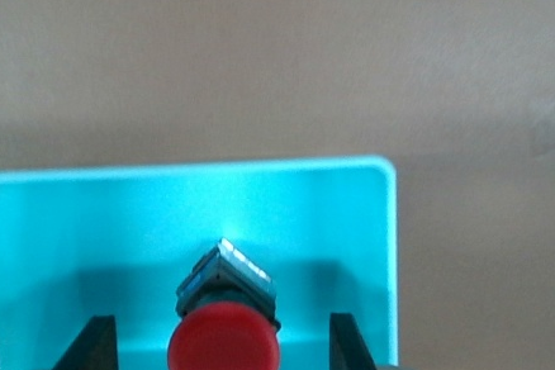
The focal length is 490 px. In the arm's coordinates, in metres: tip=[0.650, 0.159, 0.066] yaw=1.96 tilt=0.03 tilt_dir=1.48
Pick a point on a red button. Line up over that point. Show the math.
Red button: at (222, 352)
Spot straight below the gripper: (224, 335)
Offset right in the picture ≈ -0.001 m
Offset up in the picture ≈ -0.005 m
Picture right, in the arm's axes = (cos(yaw), sin(yaw)) = (cos(1.96), sin(1.96)) = (-0.379, 0.925)
Picture up, in the arm's axes = (-sin(yaw), cos(yaw)) = (-0.925, -0.379)
Move = offset right × picture right + offset up × picture up = -0.001 × (-0.379, 0.925) + (-0.005) × (-0.925, -0.379) = (0.005, 0.001) m
Goal = tip + move = (0.650, 0.159) + (0.005, 0.001) = (0.655, 0.160) m
Length of the move = √(0.005² + 0.001²) = 0.005 m
Lined up to begin with (within 0.02 m)? 0.005 < 0.02, so yes
